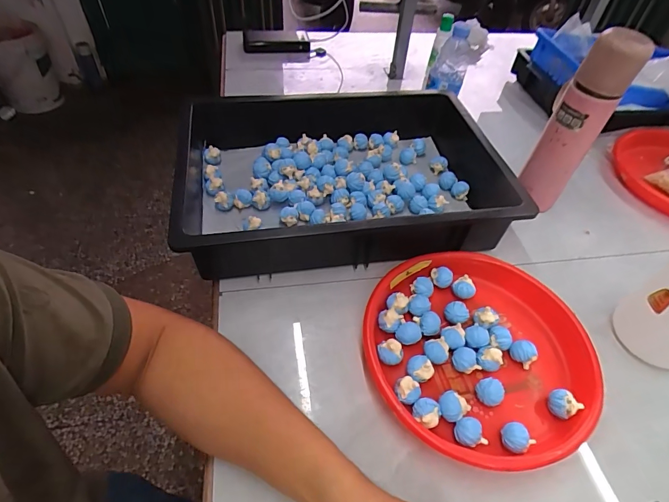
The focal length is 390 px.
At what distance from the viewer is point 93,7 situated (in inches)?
66.20

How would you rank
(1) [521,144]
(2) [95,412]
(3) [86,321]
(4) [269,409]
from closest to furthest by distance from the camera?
(3) [86,321]
(4) [269,409]
(1) [521,144]
(2) [95,412]

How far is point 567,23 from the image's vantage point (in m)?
0.830

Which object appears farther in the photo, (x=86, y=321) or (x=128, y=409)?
(x=128, y=409)

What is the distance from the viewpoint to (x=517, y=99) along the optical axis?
904 millimetres

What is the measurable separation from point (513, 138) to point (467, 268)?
0.579 m

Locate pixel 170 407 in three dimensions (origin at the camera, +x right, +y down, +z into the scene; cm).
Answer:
(-14.7, 14.0, 35.4)

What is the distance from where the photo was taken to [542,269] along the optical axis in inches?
22.07

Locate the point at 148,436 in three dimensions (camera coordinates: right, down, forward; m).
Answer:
(-0.490, 0.490, 1.042)

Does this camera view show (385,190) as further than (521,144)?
No

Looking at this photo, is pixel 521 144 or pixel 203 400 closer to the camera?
pixel 203 400

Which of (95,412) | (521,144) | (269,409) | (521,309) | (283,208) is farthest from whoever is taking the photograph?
(95,412)

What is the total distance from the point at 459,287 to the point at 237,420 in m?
0.306

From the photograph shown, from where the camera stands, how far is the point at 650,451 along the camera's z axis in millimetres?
403

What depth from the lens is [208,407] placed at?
1.131 feet

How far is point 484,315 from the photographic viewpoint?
469mm

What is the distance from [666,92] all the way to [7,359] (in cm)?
99.2

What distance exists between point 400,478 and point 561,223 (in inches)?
18.01

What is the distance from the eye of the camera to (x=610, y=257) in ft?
1.881

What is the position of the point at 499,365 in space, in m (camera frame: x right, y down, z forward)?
(0.181, 0.126, 0.433)

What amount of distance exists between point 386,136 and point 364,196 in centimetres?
16.1

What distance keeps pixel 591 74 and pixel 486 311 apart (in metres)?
0.314

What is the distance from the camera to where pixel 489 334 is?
17.97 inches
